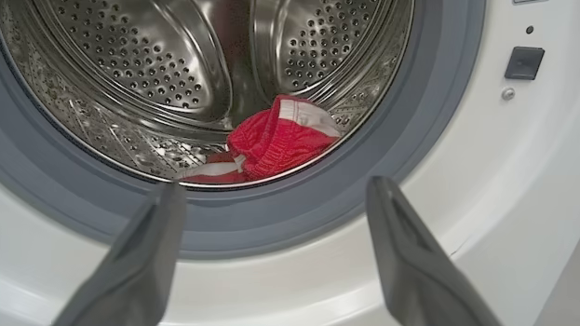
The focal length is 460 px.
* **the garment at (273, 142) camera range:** 384 mm.
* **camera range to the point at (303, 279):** 376 mm.
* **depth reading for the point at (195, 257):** 362 mm.
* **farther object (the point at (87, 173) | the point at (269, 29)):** The point at (269, 29).
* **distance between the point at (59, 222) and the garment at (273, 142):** 173 mm.
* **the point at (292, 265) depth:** 369 mm.
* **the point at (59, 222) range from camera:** 317 mm.
